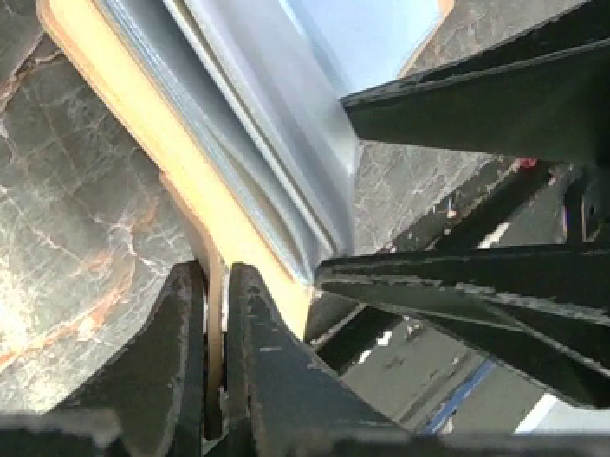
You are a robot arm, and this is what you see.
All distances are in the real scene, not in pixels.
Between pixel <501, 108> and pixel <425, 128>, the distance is 21 mm.
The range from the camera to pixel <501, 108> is 191 mm.
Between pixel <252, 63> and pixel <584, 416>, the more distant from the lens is pixel <584, 416>.
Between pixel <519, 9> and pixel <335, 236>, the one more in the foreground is pixel <335, 236>.
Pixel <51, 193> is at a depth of 183 mm.
